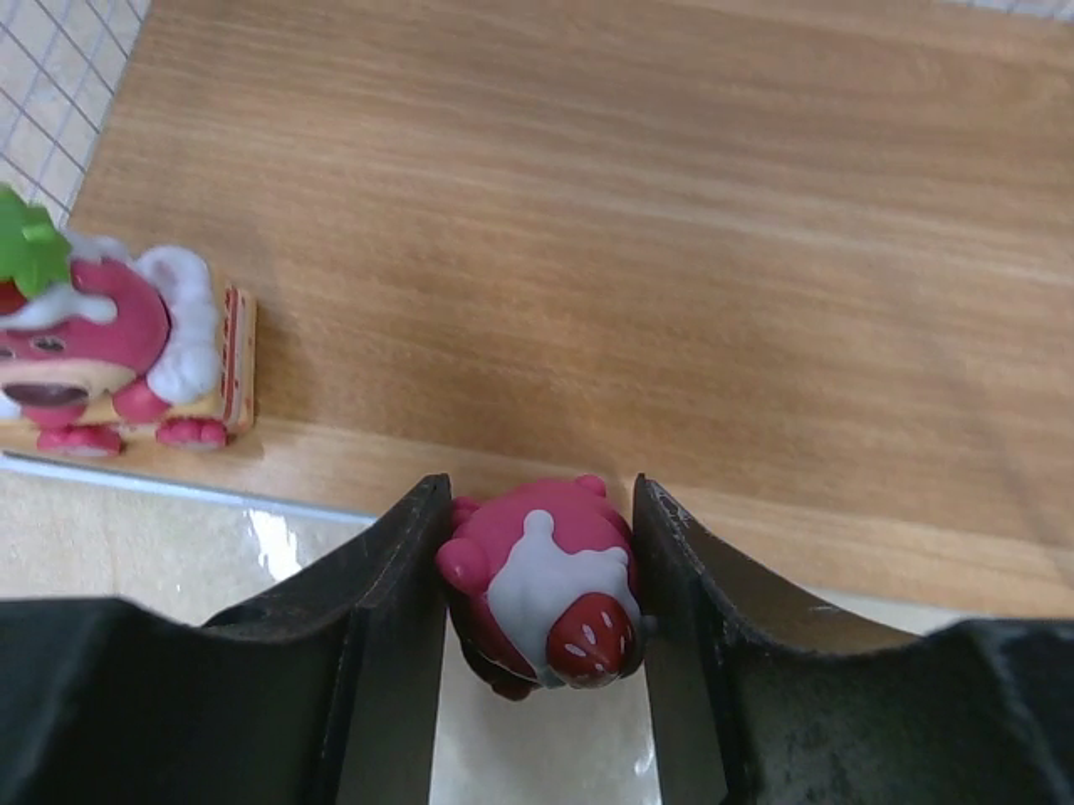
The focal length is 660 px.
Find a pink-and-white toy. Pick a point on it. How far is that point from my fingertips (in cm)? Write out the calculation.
Where the fingertips would meet: at (544, 492), depth ≈ 14.9 cm
Pink-and-white toy: at (534, 562), depth ≈ 11.0 cm
Ahead = object depth - fingertip depth = 11.0 - 14.9 = -3.9 cm
Right of the fingertips ≈ -0.1 cm
Down from the fingertips ≈ 0.7 cm
Distance = √(ahead² + right² + down²) = √((-3.9)² + (-0.1)² + 0.7²) = 4.0 cm
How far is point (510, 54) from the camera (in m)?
0.20
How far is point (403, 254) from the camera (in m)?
0.18
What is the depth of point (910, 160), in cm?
19.7
